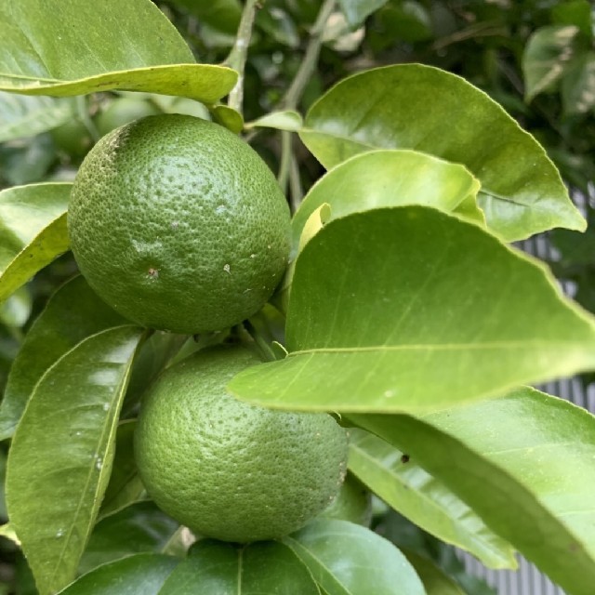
the green leaf near x=444, y=137 camera depth (centimeters):
33.1
the unripe lime near x=179, y=224 depth estimate (centimeters):
27.6
camera range to the point at x=305, y=449 (centimeters):
29.5
the point at x=101, y=187 depth from viewpoint (centimeters):
27.8
Distance (the point at x=215, y=456, the green leaf near x=444, y=137) (centimeters):
12.1
viewer distance to the point at x=215, y=456 (centimeters):
28.8
range the unripe lime near x=179, y=224 to the point at x=101, y=187 (centimeters):
2.2
